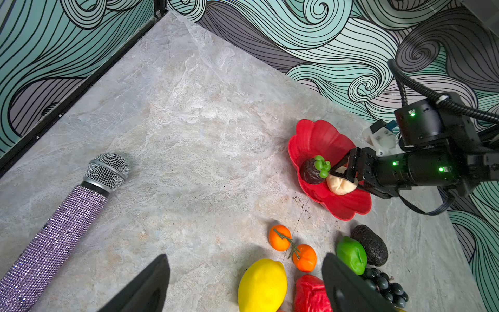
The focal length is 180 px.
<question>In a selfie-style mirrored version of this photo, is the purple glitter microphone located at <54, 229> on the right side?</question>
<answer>Yes.</answer>
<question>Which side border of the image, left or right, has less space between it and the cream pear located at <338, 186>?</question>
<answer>Right.</answer>
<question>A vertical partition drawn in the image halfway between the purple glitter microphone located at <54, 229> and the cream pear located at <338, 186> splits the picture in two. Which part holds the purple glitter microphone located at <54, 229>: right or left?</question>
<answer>Left.</answer>
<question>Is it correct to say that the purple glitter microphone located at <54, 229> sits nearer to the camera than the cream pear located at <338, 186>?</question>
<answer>Yes.</answer>
